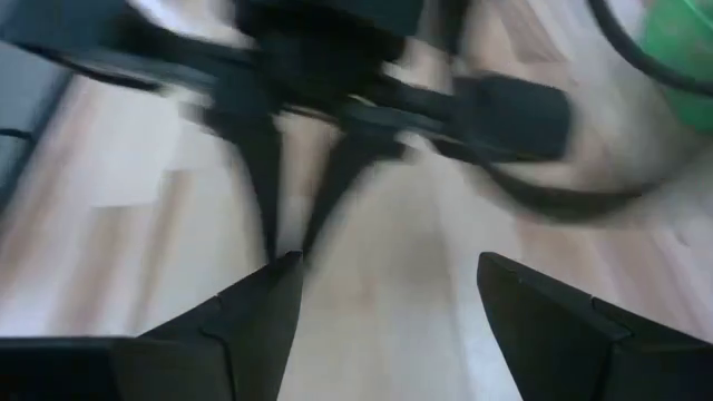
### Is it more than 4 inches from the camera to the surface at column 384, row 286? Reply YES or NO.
YES

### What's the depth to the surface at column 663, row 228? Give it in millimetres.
211

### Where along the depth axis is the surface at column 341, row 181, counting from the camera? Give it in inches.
5.1

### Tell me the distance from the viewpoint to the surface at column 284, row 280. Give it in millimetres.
85

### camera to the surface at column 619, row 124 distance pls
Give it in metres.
0.253

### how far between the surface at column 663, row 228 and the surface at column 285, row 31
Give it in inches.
9.3

